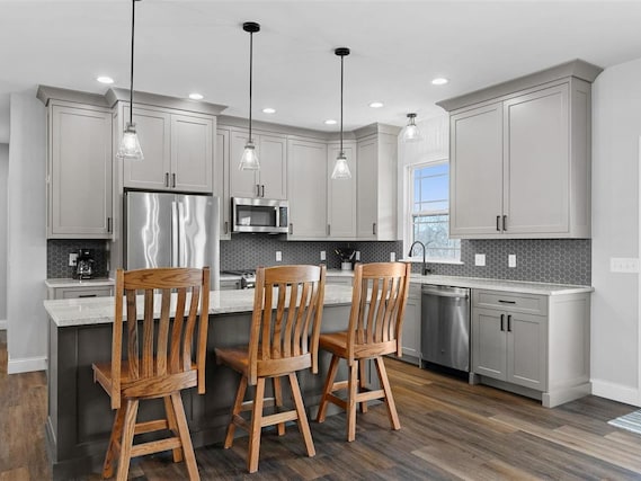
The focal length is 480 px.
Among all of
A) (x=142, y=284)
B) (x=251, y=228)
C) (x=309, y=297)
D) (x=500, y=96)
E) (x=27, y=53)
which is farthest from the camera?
(x=251, y=228)

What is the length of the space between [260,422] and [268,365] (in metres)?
0.34

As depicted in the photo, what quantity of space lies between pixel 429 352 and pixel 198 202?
2.63 m

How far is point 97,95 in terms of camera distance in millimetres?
4486

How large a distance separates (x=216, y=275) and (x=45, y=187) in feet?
6.06

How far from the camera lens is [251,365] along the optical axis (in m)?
2.49

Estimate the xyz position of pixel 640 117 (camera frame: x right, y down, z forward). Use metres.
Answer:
(2.39, -0.92, 3.63)

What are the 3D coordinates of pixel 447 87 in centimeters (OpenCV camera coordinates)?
(114, -137, 433)

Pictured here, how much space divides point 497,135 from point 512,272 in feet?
4.18

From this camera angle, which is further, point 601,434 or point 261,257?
point 261,257

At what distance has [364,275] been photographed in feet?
9.33

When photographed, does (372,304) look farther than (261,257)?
No

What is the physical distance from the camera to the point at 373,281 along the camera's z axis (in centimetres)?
291

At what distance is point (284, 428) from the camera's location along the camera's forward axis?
308 centimetres

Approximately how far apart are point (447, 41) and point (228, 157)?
9.03 feet

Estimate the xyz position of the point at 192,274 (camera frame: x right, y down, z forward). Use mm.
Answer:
(-596, 157, 2232)

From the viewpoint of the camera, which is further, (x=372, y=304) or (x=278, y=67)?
(x=278, y=67)

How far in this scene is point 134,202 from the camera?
4299 mm

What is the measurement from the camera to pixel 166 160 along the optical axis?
4648mm

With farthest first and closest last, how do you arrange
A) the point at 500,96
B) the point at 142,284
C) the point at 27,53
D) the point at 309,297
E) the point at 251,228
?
the point at 251,228, the point at 500,96, the point at 27,53, the point at 309,297, the point at 142,284

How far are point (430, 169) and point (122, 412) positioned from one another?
4.20 metres

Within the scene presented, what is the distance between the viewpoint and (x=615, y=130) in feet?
12.4

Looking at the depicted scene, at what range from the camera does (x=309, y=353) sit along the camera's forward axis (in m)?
2.76
